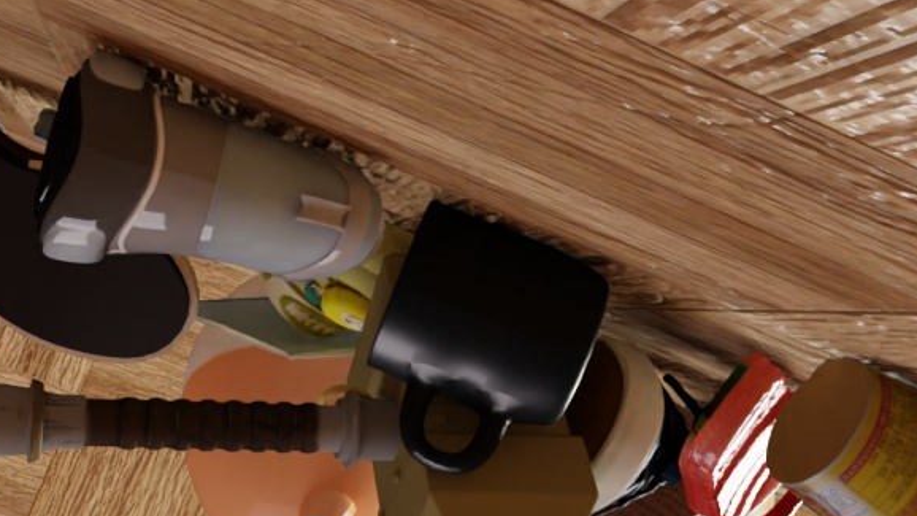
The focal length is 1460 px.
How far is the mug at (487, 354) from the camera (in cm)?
68.6
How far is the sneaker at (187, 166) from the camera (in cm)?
72.1
